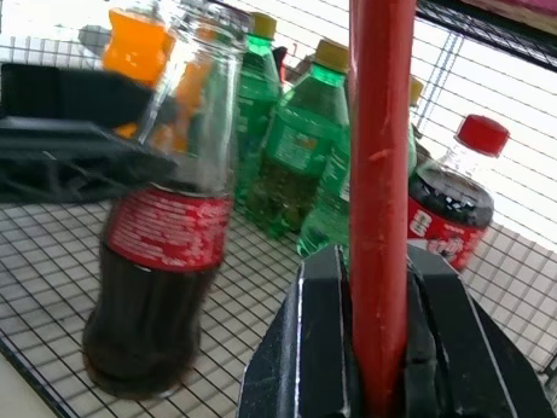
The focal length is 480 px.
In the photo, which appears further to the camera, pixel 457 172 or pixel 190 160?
pixel 457 172

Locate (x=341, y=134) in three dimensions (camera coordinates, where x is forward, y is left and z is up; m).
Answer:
(0.352, -0.047, 0.055)

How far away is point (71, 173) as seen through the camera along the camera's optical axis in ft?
0.561

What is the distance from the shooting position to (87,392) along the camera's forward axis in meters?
0.235

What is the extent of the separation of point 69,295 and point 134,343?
0.093 m

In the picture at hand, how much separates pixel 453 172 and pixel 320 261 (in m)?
0.240

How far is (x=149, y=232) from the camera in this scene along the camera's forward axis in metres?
0.196

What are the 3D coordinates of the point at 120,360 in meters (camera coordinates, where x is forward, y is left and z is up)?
(0.213, 0.069, -0.066)

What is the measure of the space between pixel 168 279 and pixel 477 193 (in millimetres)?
196

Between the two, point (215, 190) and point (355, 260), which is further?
point (215, 190)

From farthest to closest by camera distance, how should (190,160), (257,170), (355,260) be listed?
(257,170) → (190,160) → (355,260)

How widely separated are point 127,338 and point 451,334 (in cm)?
17.7

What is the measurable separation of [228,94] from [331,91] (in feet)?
0.551

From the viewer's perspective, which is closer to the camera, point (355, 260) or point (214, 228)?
point (355, 260)

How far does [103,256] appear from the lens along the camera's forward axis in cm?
20.9

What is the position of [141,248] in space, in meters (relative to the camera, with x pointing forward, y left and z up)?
(0.197, 0.055, -0.016)

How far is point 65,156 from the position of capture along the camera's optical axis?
0.547 ft

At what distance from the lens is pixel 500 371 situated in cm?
6.0

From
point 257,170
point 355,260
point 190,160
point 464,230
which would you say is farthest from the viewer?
point 257,170

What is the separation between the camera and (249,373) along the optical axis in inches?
2.60

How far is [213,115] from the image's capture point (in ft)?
0.647

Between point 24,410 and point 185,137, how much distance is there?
0.144 meters

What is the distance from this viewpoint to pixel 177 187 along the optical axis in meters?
0.195
